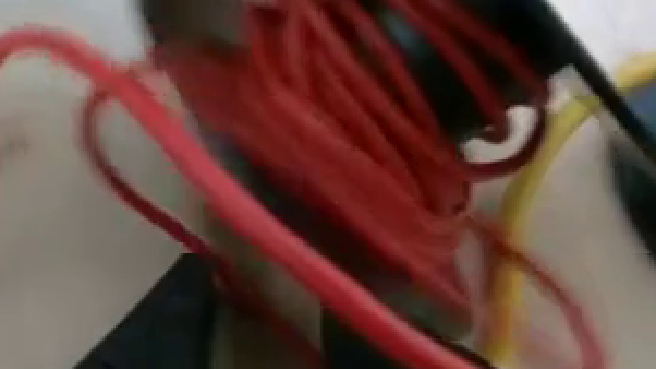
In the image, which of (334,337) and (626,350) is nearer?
(334,337)

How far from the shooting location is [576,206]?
139mm

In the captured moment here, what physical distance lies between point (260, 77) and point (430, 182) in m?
0.025

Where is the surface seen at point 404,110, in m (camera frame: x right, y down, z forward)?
(0.009, -0.009, 0.087)

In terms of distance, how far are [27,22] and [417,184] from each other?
0.269 feet

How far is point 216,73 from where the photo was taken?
85mm

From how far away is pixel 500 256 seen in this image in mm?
128

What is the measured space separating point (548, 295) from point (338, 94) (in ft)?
0.207

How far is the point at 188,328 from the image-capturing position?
0.081 meters

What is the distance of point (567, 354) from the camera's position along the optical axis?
12.3cm

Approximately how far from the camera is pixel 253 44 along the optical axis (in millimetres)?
85

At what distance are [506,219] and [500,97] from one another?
4.5cm

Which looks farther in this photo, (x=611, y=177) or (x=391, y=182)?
(x=611, y=177)

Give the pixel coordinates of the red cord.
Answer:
(349, 110)

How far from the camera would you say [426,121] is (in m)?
0.089

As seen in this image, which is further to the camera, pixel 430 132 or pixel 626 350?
pixel 626 350

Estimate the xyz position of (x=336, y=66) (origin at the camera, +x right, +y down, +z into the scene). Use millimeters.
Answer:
(1, -14, 84)

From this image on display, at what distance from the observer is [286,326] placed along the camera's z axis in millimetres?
111
